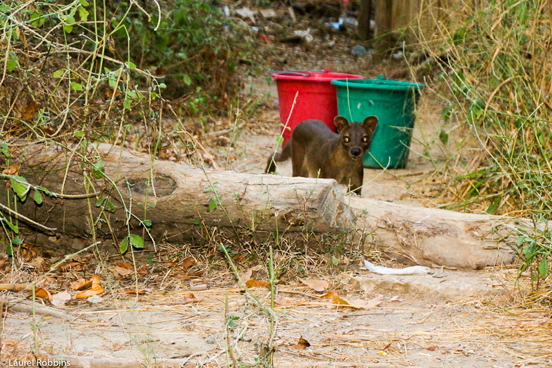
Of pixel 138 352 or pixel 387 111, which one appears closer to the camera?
pixel 138 352

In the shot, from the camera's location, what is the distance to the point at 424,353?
512cm

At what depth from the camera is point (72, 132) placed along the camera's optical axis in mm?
6773

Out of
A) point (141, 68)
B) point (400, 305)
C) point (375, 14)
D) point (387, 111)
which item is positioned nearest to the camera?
point (400, 305)

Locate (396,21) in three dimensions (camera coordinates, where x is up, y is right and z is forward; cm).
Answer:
(297, 220, 2170)

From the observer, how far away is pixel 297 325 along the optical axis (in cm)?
578

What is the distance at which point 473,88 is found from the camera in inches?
380

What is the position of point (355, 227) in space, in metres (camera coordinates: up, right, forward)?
(-0.28, 0.50, 7.49)

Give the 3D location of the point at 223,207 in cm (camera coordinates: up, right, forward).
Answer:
(-14, -31, 707)

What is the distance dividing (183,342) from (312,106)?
8.72m

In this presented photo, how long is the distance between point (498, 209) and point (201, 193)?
2779 mm

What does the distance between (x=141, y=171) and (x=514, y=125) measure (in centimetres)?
338

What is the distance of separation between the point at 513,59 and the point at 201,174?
11.1 feet

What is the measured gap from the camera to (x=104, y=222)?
23.6 feet

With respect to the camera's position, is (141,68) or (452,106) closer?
(452,106)

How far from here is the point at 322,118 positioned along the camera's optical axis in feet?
45.9

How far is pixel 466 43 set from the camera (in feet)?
36.4

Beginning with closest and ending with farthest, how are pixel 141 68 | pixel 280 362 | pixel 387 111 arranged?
1. pixel 280 362
2. pixel 387 111
3. pixel 141 68

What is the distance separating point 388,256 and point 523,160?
160 cm

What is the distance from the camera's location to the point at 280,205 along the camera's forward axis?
705 cm

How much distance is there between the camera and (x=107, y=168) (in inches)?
282

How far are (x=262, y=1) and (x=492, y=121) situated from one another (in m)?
19.6

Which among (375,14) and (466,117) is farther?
(375,14)
